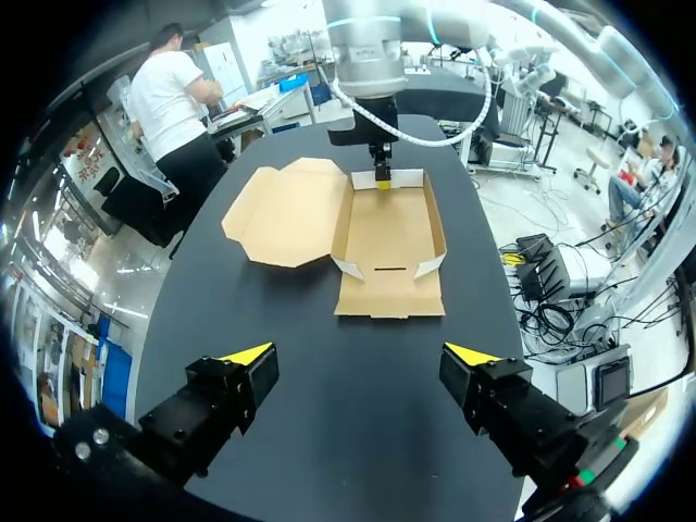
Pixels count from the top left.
Depth reading at the spot at (239,256)?
A) 31.2in B) 123.0in C) 15.7in D) 62.0in

C

Give an estimate of the distance between the spot at (347,214) and the spot at (489,111).
A) 46.3in B) 22.1in

A

The spot at (451,271) further away than the spot at (347,214)?
A) No B) Yes

A

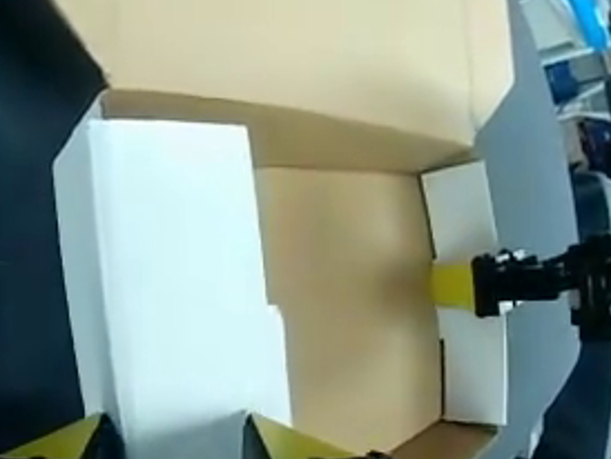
Depth reading at the spot at (16,157)?
A) 2.8in B) 1.1in C) 4.5in D) 1.7in

C

Give an estimate of the distance between the spot at (277,268) and the spot at (302,375).
A) 2.6in B) 1.7in

B

The spot at (511,14) further away than the spot at (302,375)?
A) Yes B) No

A

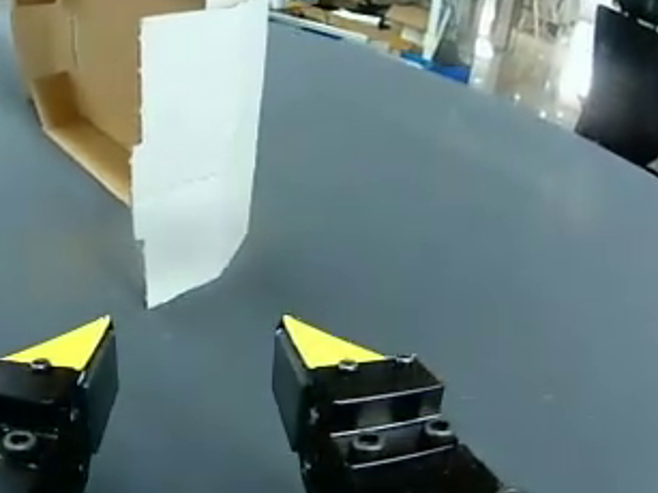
Depth reading at the spot at (206,395)?
A) 6.8in B) 3.2in

A

Give an estimate of the distance between the spot at (148,142) and the spot at (279,99).
A) 11.6in B) 4.5in C) 7.2in D) 2.8in

A

The spot at (148,142) further away than the spot at (468,401)?
A) No B) Yes

A

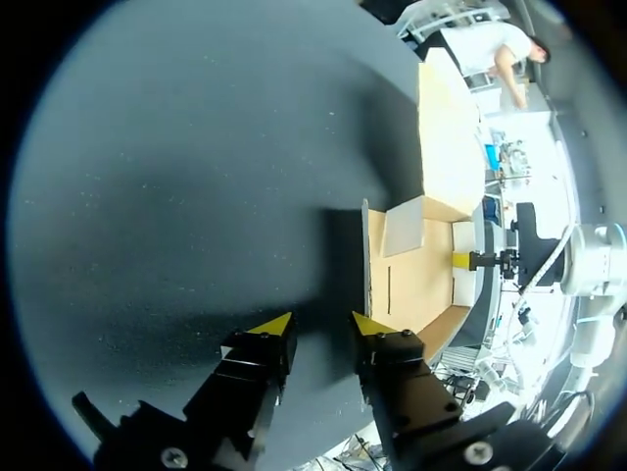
Depth reading at the spot at (460,236)?
A) 16.1in B) 11.2in

B

Give an estimate of the distance between the spot at (489,310) and the spot at (332,352).
A) 11.5in B) 47.6in C) 5.6in D) 23.4in

B

The spot at (272,76) further away than the spot at (489,310)?
A) No B) Yes

A

